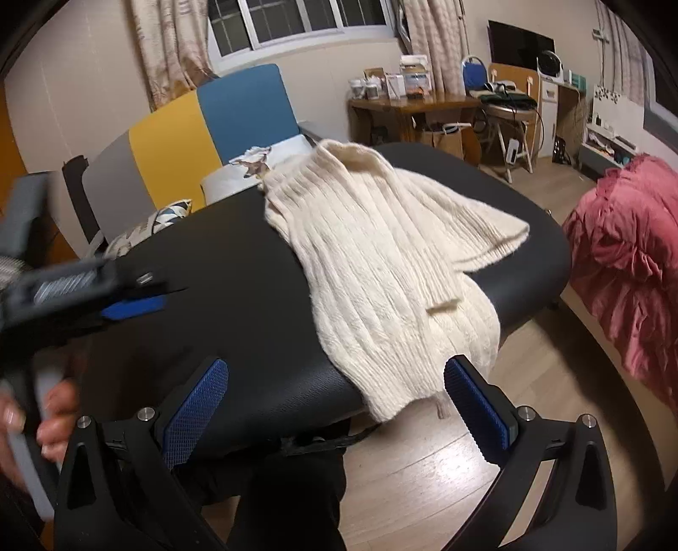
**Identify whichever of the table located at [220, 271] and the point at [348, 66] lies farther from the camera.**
The point at [348, 66]

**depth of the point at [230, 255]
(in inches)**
15.9 inches

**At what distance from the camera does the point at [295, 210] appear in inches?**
16.0 inches

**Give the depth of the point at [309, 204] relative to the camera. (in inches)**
15.2 inches

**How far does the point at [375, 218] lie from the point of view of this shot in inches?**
12.2 inches

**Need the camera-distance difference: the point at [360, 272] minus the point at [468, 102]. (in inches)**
-25.5 inches

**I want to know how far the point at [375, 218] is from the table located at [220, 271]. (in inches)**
9.7 inches

